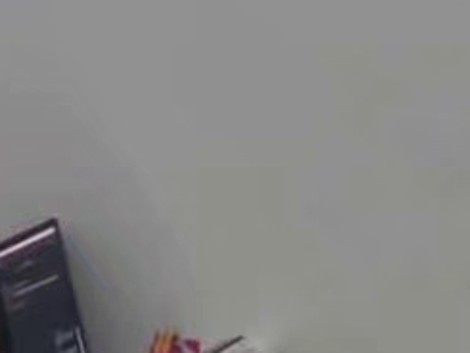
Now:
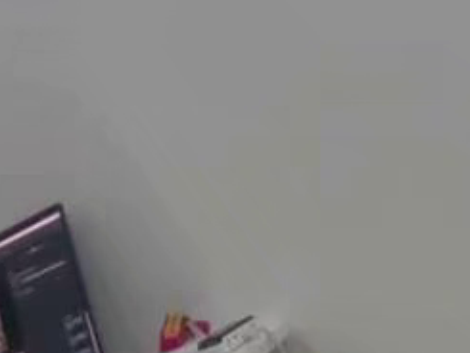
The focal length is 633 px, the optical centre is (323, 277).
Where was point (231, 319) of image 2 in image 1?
[220, 339]
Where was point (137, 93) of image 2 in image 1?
[135, 113]
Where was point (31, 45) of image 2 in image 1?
[33, 62]
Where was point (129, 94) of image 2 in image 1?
[128, 115]
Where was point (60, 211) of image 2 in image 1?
[55, 226]
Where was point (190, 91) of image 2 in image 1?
[188, 113]
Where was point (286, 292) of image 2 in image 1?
[277, 314]
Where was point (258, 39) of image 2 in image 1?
[256, 65]
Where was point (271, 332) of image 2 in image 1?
out of view
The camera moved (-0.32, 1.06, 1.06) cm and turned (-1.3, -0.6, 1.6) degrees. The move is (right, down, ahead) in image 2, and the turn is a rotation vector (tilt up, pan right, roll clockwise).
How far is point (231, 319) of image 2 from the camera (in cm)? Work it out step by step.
Same point in image 1: (220, 339)
Lens distortion: small
With the camera's turn undone = (220, 339) rotated by (1.3, 0.6, -1.6) degrees = (229, 327)
Parallax in y = 327 − 319 = 8 px, too small to triangulate
Depth ≈ 78.8 cm
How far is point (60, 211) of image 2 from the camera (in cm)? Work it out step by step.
Same point in image 1: (55, 226)
Lens distortion: small
With the camera's turn undone = (55, 226) rotated by (1.3, 0.6, -1.6) degrees = (61, 219)
Parallax in y = 219 − 211 = 8 px, too small to triangulate
Depth ≈ 81.5 cm
